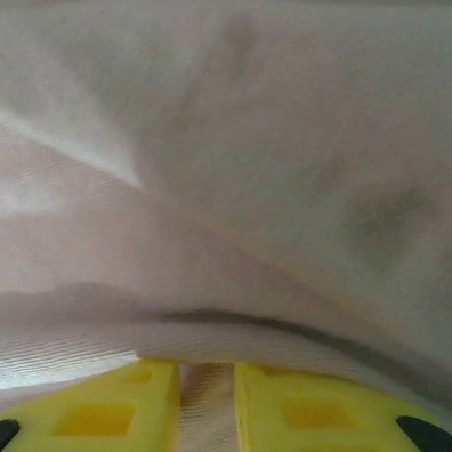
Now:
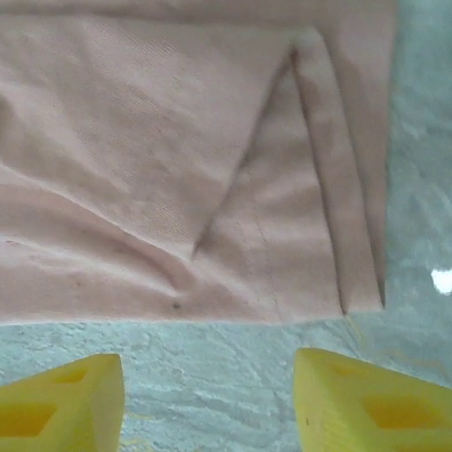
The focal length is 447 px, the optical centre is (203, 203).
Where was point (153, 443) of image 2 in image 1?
out of view
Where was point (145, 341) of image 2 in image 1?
out of view
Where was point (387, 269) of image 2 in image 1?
out of view
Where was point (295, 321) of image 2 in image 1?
out of view
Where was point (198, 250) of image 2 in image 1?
out of view
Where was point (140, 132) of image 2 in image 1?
out of view
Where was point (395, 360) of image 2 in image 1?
out of view
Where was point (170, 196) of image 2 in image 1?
out of view
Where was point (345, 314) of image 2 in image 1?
out of view
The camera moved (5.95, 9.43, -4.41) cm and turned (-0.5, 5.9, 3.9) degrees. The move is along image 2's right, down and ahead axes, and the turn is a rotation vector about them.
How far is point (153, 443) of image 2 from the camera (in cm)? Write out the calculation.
Same point in image 1: out of view, so can't triangulate
Depth by eye ≈ 18.5 cm
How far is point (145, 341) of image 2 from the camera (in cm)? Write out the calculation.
Same point in image 1: out of view, so can't triangulate
Depth by eye ≈ 17.0 cm
